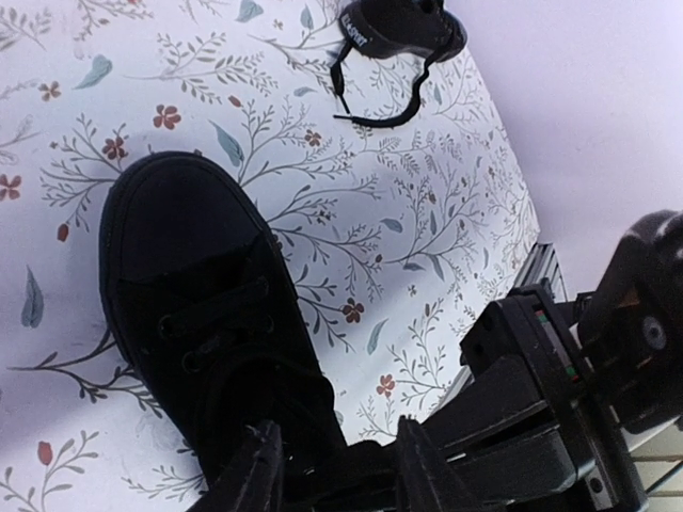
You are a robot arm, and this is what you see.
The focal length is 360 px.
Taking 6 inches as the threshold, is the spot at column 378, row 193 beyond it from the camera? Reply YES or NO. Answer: YES
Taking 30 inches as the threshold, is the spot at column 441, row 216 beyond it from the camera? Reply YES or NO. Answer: NO
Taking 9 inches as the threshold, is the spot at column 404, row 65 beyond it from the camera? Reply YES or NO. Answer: YES
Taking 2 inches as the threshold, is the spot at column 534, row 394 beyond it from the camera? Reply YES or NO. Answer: YES
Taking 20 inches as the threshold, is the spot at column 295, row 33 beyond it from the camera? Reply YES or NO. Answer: NO
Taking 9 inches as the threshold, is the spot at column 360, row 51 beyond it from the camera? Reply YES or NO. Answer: YES
